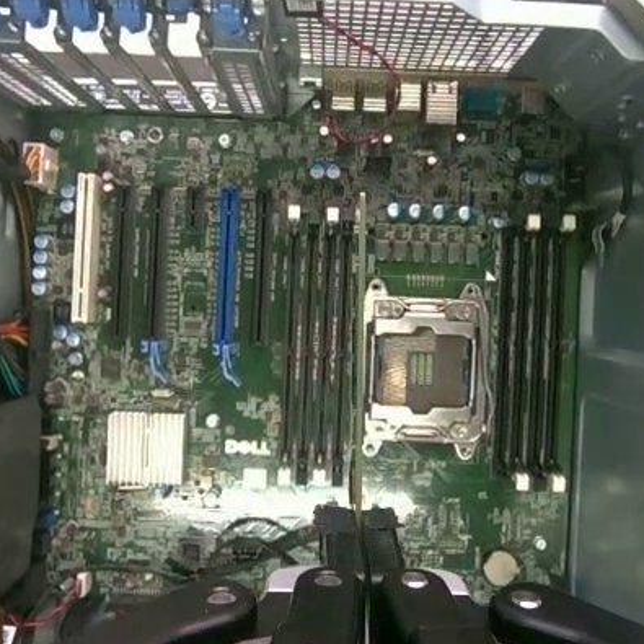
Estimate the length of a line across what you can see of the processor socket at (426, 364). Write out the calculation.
True span ≈ 8.2 cm
Endpoints: (425, 440), (427, 298)
Apparent span = √((427 − 425)² + (440 − 298)²) = 142 px
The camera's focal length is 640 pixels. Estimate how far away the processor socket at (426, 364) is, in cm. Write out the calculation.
Depth = focal length × true span ÷ apparent span = 640 × 8.2 ÷ 142 = 37.0 cm
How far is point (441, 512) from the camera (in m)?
0.378
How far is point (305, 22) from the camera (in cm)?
28.7
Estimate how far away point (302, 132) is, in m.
0.381
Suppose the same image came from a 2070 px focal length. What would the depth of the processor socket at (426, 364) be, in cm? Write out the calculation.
Depth = focal length × true span ÷ apparent span = 2070 × 8.2 ÷ 142 = 119.5 cm
